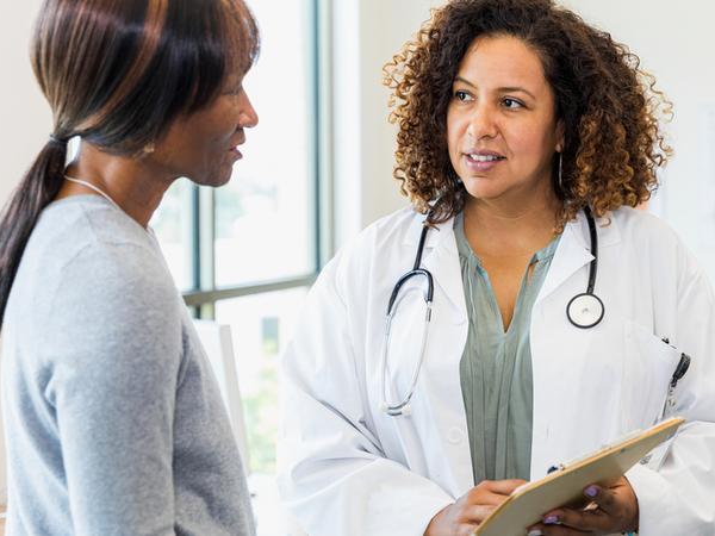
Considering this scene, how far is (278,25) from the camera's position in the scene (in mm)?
3985

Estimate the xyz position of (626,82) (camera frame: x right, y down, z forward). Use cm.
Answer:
(43, -30, 166)

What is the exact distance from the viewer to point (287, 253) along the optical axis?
4.16 m

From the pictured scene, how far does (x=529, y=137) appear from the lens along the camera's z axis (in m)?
1.56

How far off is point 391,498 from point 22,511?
0.72m

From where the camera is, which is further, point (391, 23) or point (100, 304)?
point (391, 23)

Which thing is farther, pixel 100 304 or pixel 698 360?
pixel 698 360

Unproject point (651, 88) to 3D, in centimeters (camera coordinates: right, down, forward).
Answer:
(47, -28, 165)

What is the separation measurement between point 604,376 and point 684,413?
16 centimetres

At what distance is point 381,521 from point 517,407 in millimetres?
256

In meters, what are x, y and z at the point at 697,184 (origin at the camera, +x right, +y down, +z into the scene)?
(1.48, -0.36, 4.49)

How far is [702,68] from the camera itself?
4.45 meters

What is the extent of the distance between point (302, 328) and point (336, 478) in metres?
0.24

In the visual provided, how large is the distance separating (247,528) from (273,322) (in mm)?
3028

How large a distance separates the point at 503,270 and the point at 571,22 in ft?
1.32

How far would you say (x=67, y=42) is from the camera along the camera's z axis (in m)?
0.84

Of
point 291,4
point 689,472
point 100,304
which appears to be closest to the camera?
point 100,304

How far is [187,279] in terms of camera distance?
3.23 metres

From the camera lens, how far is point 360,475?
152 cm

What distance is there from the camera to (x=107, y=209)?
0.86 m

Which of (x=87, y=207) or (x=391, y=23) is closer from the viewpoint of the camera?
(x=87, y=207)

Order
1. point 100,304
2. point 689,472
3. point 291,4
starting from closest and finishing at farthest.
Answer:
point 100,304 < point 689,472 < point 291,4

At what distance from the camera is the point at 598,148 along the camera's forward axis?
63.4 inches
